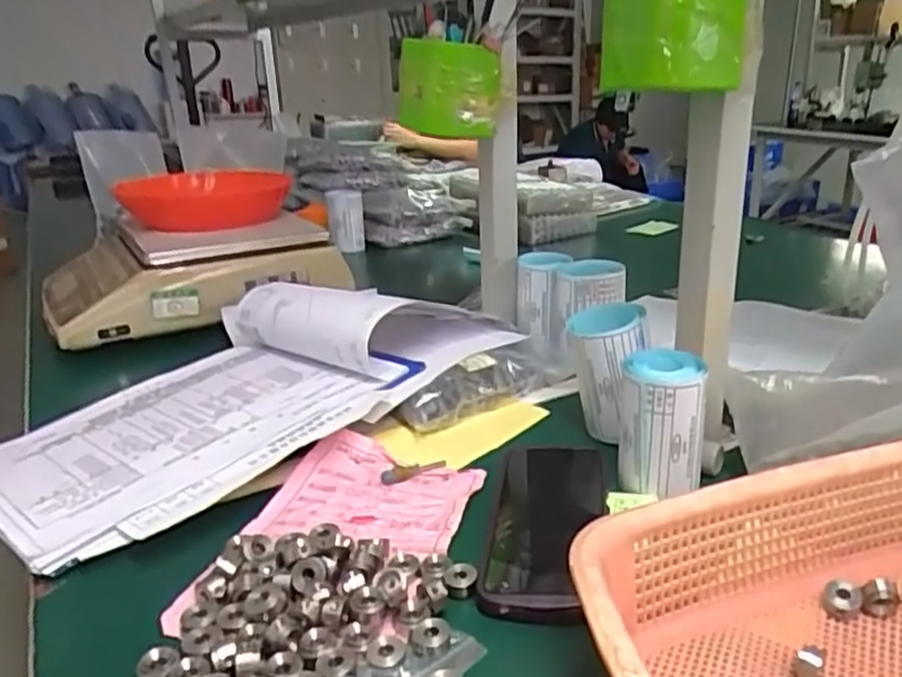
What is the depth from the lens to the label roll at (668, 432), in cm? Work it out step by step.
Edge pixels: (666, 348), (657, 499)
Physical span across the view ≈ 11.0 cm
Apparent span = sqrt((666 - 657)^2 + (499 - 348)^2) = 151 px
Focal length ≈ 700 px
Depth = focal length * physical span / apparent span = 700 * 11.0 / 151 = 51.0 cm
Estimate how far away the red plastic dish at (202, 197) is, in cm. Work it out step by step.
Edge pixels: (112, 194), (291, 183)
Physical span across the view ≈ 24.2 cm
Apparent span = sqrt((291 - 112)^2 + (194 - 183)^2) = 179 px
Depth = focal length * physical span / apparent span = 700 * 24.2 / 179 = 94.6 cm
